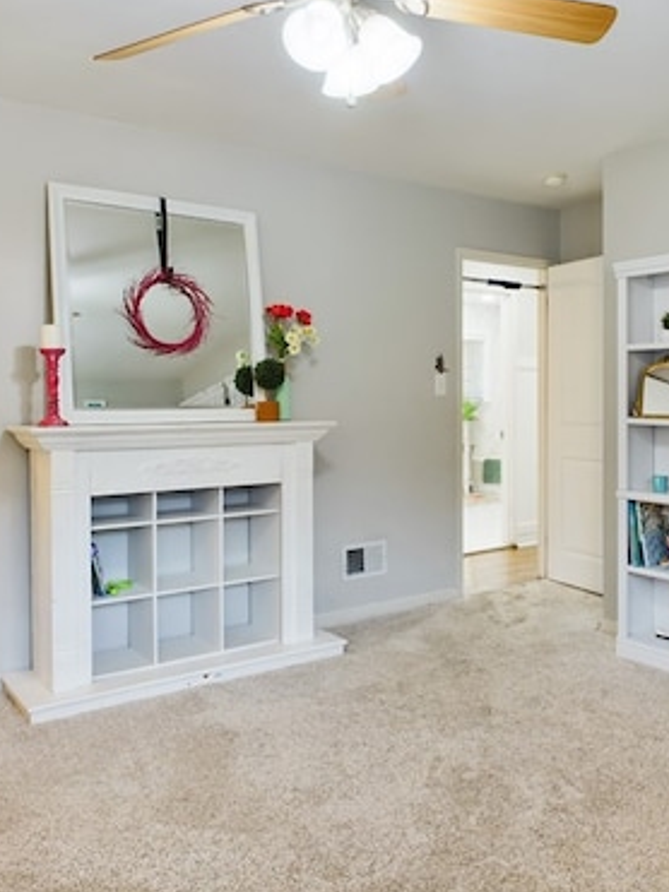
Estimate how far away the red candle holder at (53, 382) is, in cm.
321.2
